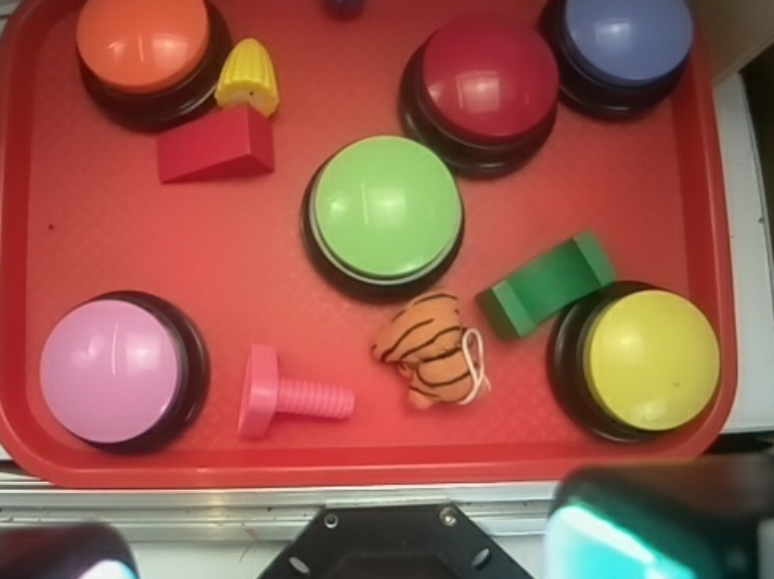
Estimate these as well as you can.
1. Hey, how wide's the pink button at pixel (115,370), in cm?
Approx. 7.0 cm.
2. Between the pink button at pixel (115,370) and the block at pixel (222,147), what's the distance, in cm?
Approx. 12.5 cm.
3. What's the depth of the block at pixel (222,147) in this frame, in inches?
Approx. 10.6 in.
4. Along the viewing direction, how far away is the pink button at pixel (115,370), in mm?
Approx. 246 mm.
